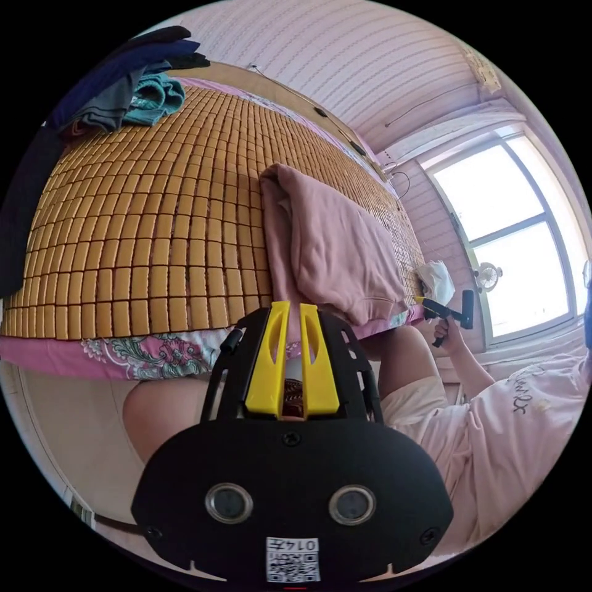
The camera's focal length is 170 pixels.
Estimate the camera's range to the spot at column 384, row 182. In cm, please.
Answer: Close to 117.4 centimeters.
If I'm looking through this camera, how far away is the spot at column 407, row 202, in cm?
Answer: The depth is 173.4 centimeters.
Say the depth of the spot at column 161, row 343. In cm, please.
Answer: It's about 18.1 centimeters away.
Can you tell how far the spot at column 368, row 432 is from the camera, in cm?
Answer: About 4.6 centimeters from the camera.
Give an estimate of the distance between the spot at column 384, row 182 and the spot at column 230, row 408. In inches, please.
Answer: I'd say 67.8 inches.
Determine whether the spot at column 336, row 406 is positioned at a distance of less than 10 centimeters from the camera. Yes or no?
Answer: Yes
